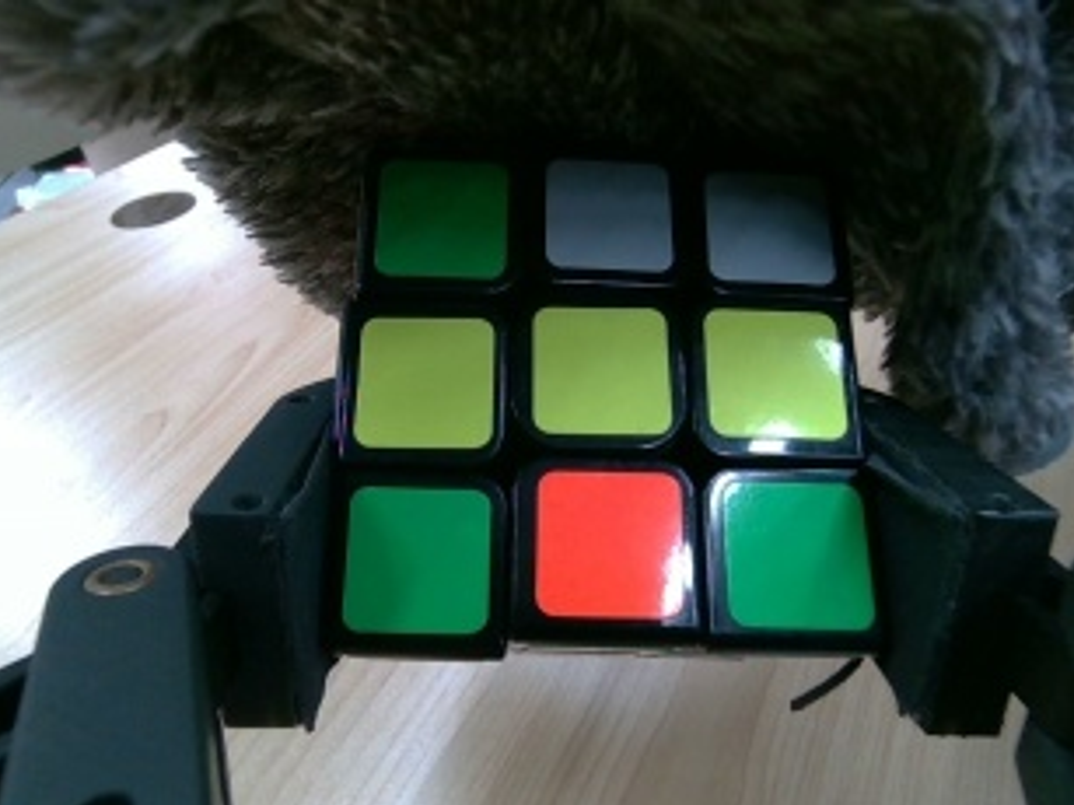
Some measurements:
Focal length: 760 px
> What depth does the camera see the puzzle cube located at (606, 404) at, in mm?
Approx. 85 millimetres
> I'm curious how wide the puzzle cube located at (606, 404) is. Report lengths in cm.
Approx. 5.8 centimetres
